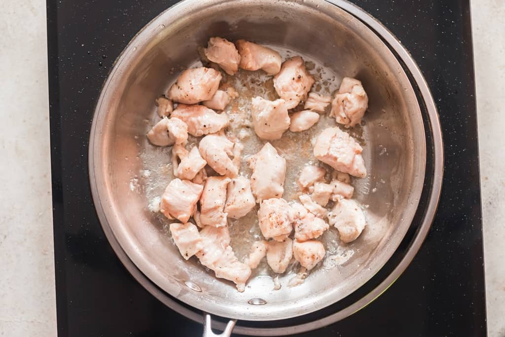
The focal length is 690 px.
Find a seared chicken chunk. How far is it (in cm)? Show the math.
Position in the image: (222, 256)
Opposite edges: (203, 228), (244, 288)
Span in pixels = √((244 - 203)² + (288 - 228)²) = 73 px
Real span ≈ 5.6 cm
Distance from the camera = focal length · real span / span in pixels = 690 · 5.6 / 73 = 52.9 cm
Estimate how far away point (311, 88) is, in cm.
55.3
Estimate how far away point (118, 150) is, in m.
0.514
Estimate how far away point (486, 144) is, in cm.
55.2
